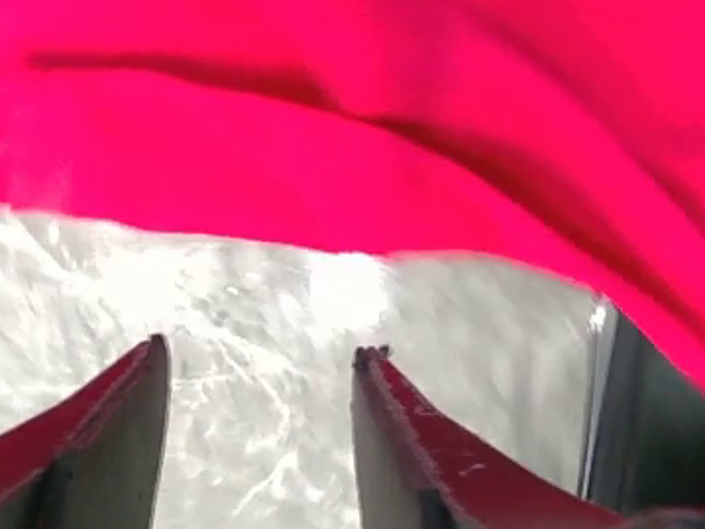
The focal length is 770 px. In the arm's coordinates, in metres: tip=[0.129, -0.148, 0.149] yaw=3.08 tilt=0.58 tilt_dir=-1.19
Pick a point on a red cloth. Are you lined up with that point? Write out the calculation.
Red cloth: pixel (303, 20)
Going straight down, the gripper lands at: (381, 187)
Error right in the picture ≈ -0.028 m
Error up in the picture ≈ 0.055 m
Picture right, in the arm's axes = (cos(yaw), sin(yaw)) = (cos(3.08), sin(3.08)) = (-0.998, 0.062)
Picture up, in the arm's axes = (-sin(yaw), cos(yaw)) = (-0.062, -0.998)
Move = error right · picture right + error up · picture up = -0.028 · (-0.998, 0.062) + 0.055 · (-0.062, -0.998) = (0.025, -0.057) m
Target = tip + move = (0.129, -0.148) + (0.025, -0.057) = (0.154, -0.205) m
Length of the move = √(0.025² + (-0.057)²) = 0.062 m
Lined up (within 0.02 m)? 0.062 ≥ 0.02, so no
